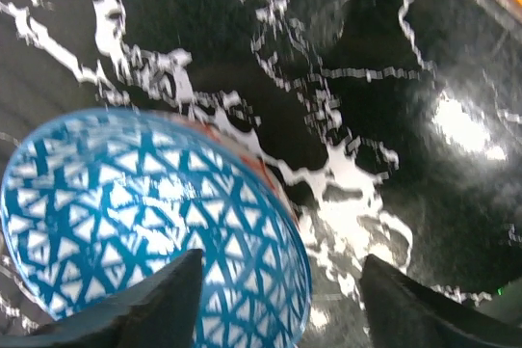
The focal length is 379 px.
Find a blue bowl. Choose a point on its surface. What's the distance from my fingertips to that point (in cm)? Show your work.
Where the fingertips would meet: pixel (278, 263), depth ~ 14.9 cm
Blue bowl: pixel (153, 258), depth ~ 18.7 cm
Forward = object depth - fingertip depth = 18.7 - 14.9 = 3.8 cm
Right of the fingertips ~ -6.2 cm
Down from the fingertips ~ 0.3 cm
Total distance = sqrt(forward**2 + right**2 + down**2) = sqrt(3.8**2 + (-6.2)**2 + 0.3**2) = 7.3 cm
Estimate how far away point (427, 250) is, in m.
0.174
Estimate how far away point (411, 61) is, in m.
0.139
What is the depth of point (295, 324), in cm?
13.9
